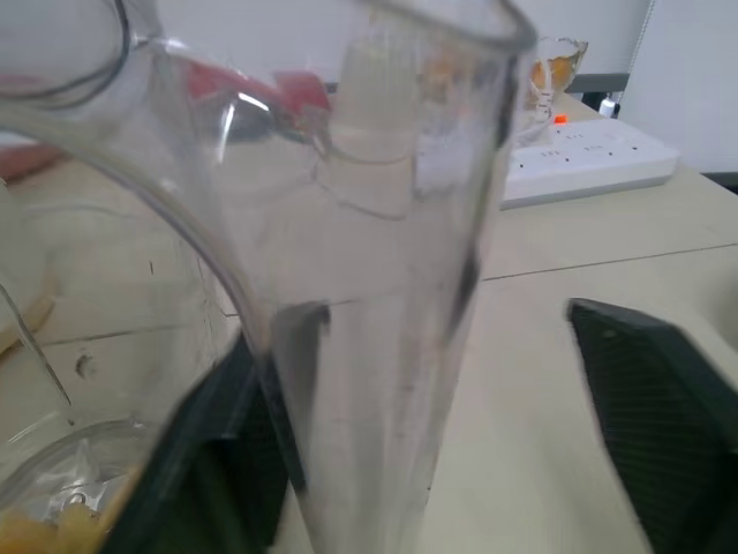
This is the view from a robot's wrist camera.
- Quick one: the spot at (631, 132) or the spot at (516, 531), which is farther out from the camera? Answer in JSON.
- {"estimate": "spot at (631, 132)"}
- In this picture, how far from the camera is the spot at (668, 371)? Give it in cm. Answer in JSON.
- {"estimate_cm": 6.6}
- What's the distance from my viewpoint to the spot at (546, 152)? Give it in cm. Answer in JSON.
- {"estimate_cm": 37.6}
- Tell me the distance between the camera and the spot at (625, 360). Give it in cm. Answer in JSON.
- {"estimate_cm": 7.6}
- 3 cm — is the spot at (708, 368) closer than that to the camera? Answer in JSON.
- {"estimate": false}
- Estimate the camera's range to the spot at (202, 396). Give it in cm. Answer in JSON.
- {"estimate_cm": 6.5}
